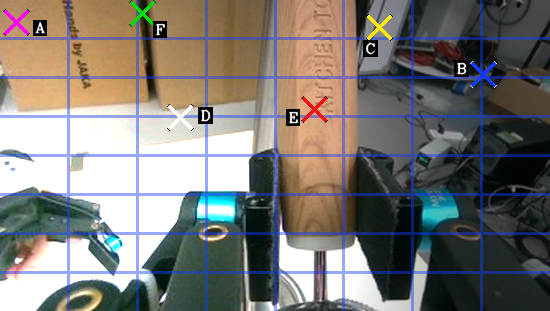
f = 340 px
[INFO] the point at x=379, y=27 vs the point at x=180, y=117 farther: point at x=379, y=27
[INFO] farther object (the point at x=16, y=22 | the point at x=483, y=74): point at x=483, y=74
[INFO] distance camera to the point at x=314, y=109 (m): 0.10
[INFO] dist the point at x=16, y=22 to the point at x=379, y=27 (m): 2.02
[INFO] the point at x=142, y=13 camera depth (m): 1.76
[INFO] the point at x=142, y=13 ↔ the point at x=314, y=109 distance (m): 1.93
